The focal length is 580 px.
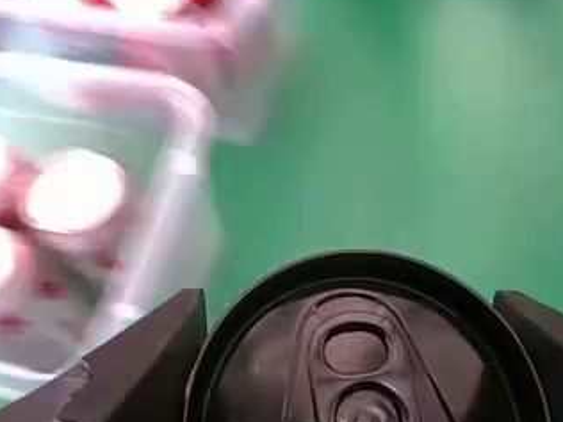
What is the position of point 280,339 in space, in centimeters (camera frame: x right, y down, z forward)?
(0.0, 2.0, 9.1)

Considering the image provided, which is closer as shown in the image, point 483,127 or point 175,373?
point 175,373

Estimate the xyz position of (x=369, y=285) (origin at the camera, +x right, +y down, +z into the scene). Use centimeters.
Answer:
(1.5, 1.2, 9.6)

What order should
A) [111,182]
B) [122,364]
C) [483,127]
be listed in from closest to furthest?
[122,364] → [111,182] → [483,127]

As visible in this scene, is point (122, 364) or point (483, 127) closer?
point (122, 364)

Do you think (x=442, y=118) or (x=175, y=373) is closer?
(x=175, y=373)

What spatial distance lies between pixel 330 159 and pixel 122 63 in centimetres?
17.7

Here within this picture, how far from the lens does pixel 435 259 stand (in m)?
0.42

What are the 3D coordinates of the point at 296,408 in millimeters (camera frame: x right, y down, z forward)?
(2, 29, 84)

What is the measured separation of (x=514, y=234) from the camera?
1.394 feet

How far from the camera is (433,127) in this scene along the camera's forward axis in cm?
47.8

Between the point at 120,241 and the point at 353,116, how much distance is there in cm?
23.9

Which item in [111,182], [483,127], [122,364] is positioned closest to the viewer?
[122,364]

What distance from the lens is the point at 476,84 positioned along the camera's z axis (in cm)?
49.3

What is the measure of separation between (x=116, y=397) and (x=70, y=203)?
0.29 m

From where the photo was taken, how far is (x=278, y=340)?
9.1 centimetres

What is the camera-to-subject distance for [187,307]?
0.10 metres

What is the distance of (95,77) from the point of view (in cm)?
35.0

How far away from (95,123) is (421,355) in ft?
1.16

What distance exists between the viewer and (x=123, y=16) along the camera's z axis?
388mm

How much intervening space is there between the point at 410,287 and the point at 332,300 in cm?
1.3

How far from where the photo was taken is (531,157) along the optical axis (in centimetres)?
45.3

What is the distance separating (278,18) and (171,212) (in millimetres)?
295
